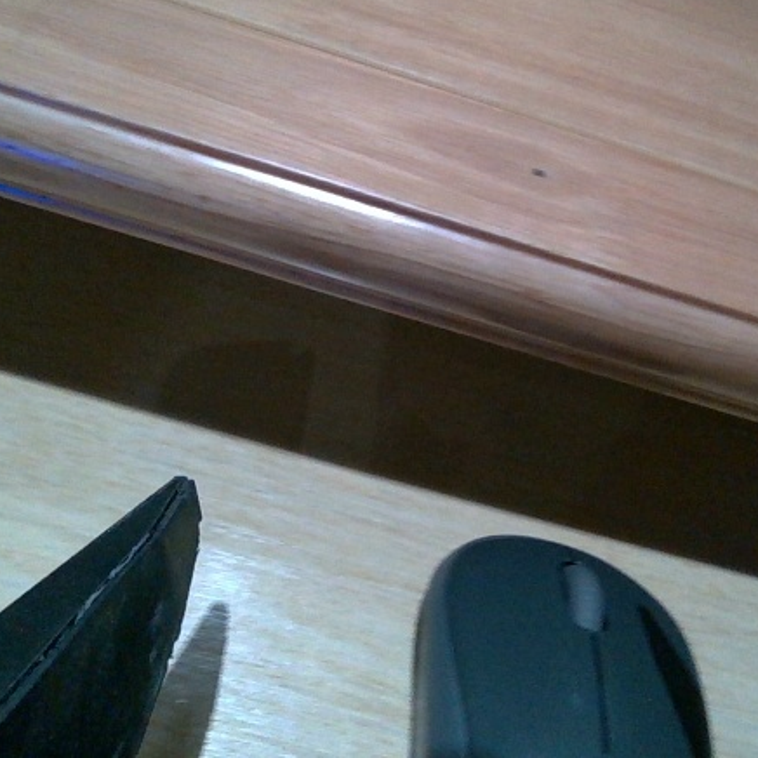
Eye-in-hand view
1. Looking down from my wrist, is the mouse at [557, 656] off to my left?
No
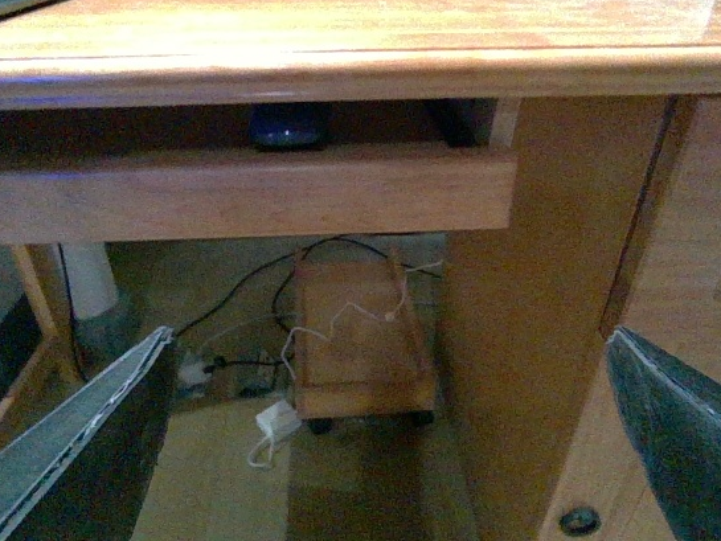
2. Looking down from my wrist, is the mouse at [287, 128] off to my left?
Yes
